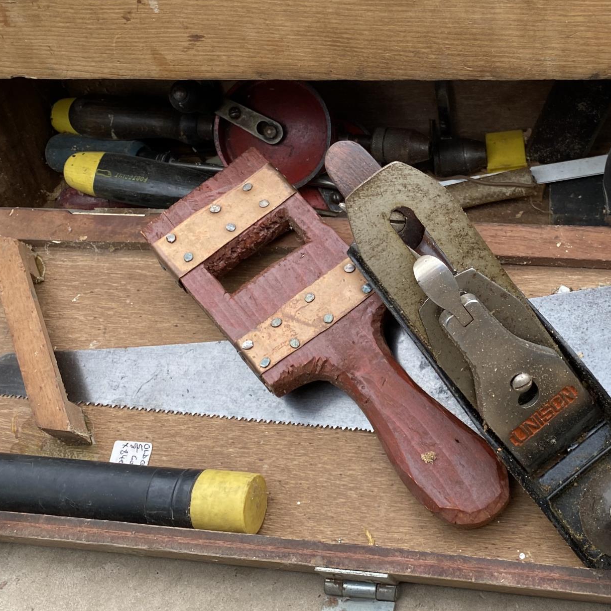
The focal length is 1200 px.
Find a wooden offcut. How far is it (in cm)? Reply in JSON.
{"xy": [33, 340], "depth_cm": 79.1}
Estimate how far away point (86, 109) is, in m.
0.96
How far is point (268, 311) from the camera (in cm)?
77.1
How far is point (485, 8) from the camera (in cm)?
74.9
